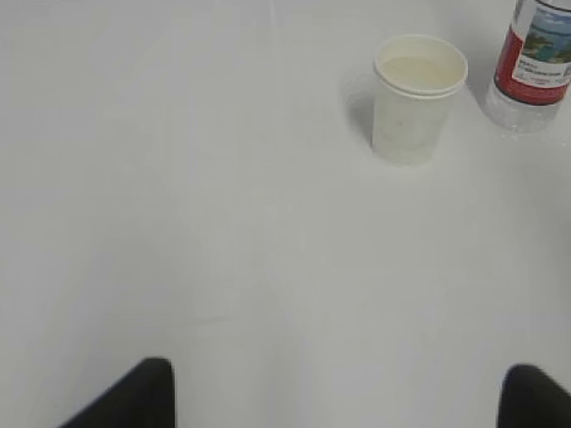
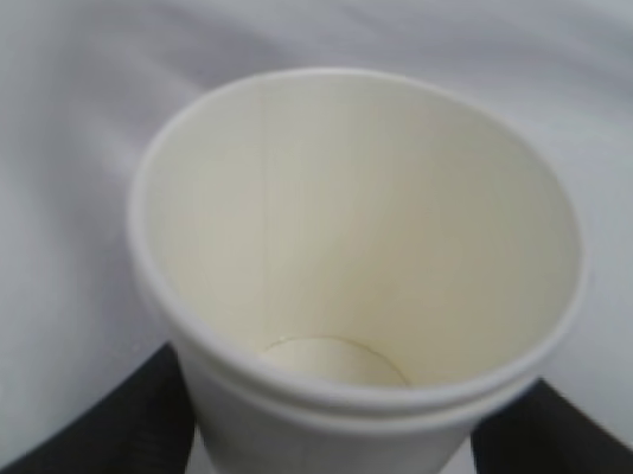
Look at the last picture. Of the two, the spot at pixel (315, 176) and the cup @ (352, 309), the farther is the cup @ (352, 309).
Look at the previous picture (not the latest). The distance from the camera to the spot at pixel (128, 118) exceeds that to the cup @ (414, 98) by 9.7 cm.
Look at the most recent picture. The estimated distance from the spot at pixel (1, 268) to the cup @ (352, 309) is 12.2 cm.
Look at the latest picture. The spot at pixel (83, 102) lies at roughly 26.8 cm from the camera.
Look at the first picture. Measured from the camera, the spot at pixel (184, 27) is 64.2 cm away.
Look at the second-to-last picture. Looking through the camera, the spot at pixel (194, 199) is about 47.6 cm away.
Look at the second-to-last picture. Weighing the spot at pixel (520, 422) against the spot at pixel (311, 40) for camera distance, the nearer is the spot at pixel (520, 422).
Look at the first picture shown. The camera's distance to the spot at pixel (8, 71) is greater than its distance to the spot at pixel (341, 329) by 18.6 cm.
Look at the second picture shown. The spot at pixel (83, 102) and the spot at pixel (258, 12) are 13.6 cm apart.
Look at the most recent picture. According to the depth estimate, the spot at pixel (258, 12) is 35.5 cm from the camera.
